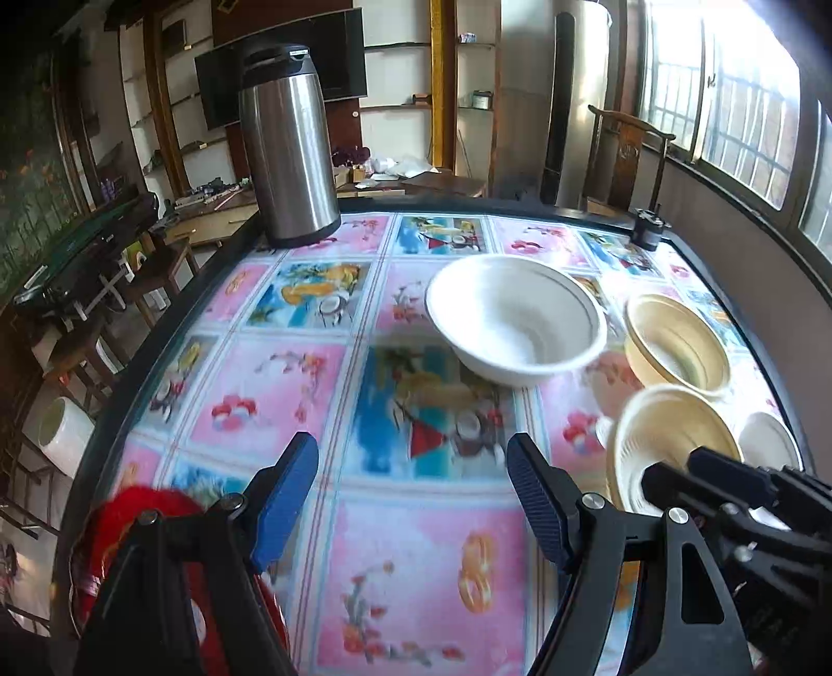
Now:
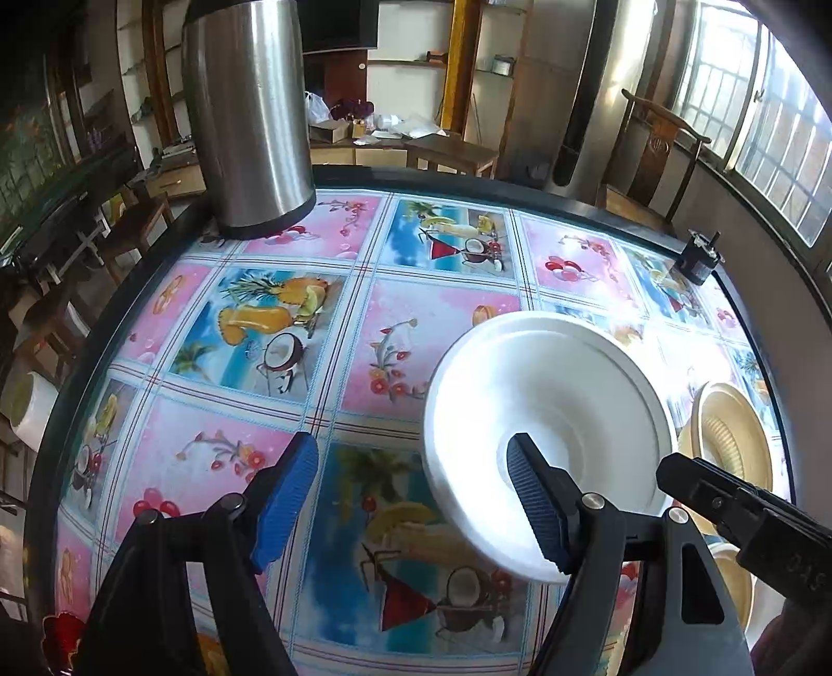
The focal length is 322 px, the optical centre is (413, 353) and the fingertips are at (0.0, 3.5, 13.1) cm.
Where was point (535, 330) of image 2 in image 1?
[493, 265]
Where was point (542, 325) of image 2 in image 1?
[497, 262]
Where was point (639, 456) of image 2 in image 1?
[581, 338]
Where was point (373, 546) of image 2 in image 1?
[401, 400]
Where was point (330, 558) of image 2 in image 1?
[371, 413]
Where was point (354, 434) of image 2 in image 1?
[385, 341]
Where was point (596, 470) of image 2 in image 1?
[554, 356]
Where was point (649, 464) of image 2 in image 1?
[586, 340]
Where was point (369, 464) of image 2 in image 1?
[396, 355]
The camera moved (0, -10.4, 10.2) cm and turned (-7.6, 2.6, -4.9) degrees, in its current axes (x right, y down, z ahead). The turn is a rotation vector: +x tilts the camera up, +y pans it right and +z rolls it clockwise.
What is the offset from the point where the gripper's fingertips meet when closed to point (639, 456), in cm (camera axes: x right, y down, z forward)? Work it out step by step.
Match in image 1: (581, 338)
Lens distortion: too large to triangulate
Depth by eye ≈ 14.9 cm
Right of the camera ≈ 13.5 cm
Down from the camera ≈ 6.2 cm
From the fingertips = (right, down, depth) - fingertips = (13.5, 6.2, 14.9) - (0.0, 3.5, 13.1) = (13.5, 2.7, 1.8) cm
Between the fingers? no
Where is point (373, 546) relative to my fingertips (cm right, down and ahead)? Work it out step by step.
Match in image 1: (401, 400)
Lens distortion: too large to triangulate
Depth by eye ≈ 15.3 cm
Right of the camera ≈ -2.2 cm
Down from the camera ≈ 10.7 cm
From the fingertips = (right, down, depth) - fingertips = (-2.2, 10.7, 15.3) - (0.0, 3.5, 13.1) = (-2.2, 7.2, 2.2) cm
Between the fingers? no
